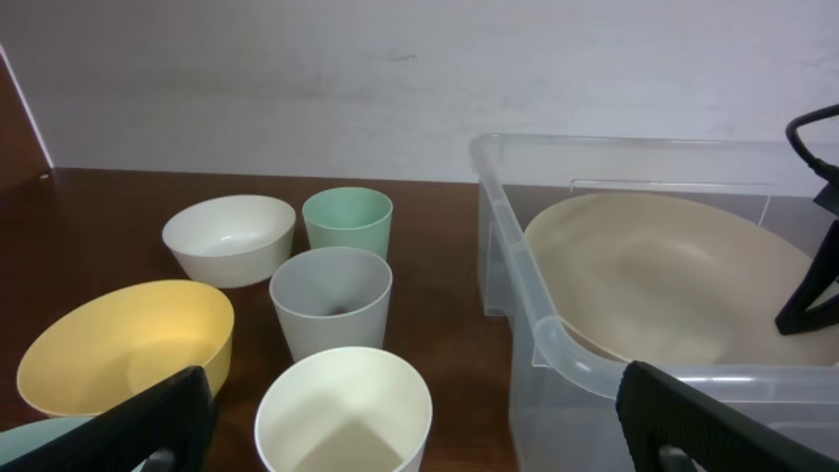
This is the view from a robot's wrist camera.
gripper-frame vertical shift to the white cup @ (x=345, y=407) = down: 4.5 inches
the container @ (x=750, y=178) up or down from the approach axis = down
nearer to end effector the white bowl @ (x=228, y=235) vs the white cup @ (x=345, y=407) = the white cup
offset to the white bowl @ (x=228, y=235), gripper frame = left: 8.1 inches, then down: 4.9 inches, then forward: 13.2 inches
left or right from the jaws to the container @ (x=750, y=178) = right
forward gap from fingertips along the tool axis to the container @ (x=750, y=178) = 12.0 inches
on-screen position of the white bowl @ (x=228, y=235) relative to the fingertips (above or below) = above
